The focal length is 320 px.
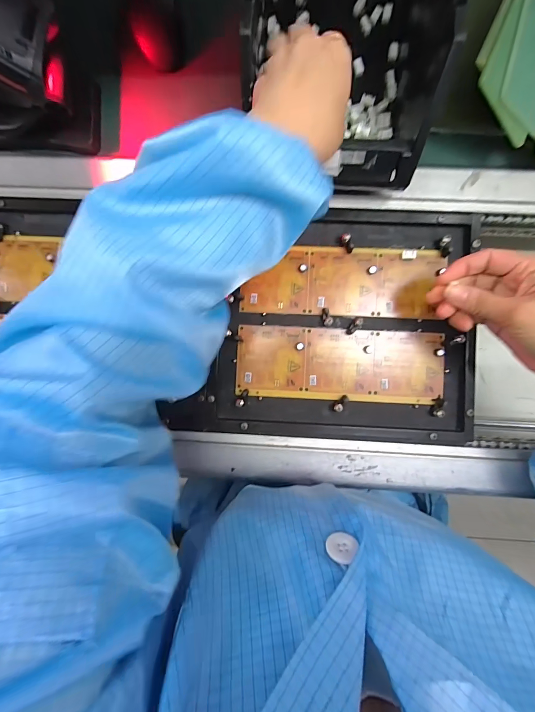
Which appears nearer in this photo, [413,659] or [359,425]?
[413,659]

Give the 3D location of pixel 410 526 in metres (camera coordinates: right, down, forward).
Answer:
(0.100, 0.119, 0.229)

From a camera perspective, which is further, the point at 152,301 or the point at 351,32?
the point at 351,32

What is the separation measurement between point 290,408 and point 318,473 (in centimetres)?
7.0

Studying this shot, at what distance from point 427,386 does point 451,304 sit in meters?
0.10

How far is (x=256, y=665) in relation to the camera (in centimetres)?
16.1

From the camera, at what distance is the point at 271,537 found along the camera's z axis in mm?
213

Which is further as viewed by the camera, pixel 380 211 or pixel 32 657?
pixel 380 211

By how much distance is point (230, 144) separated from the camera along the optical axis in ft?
0.52

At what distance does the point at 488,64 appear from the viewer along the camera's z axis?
0.836 ft

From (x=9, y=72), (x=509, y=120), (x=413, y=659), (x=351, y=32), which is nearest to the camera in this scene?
(x=413, y=659)

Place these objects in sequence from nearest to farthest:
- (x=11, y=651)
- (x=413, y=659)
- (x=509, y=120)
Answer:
(x=11, y=651) < (x=413, y=659) < (x=509, y=120)

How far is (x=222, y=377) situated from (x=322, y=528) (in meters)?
0.18

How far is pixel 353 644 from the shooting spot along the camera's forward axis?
147 millimetres

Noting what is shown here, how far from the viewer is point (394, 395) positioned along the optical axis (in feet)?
1.10

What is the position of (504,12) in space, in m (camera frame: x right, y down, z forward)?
(0.195, -0.283, 0.255)

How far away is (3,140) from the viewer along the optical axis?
0.32m

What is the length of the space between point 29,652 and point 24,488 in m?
0.06

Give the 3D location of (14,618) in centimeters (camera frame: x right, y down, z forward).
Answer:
(-10.0, 10.4, 12.9)

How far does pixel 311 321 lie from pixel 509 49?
276mm

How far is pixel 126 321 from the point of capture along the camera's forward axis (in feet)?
0.53

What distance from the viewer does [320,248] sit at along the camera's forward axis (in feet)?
1.09

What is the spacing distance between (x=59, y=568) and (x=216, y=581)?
0.303 ft
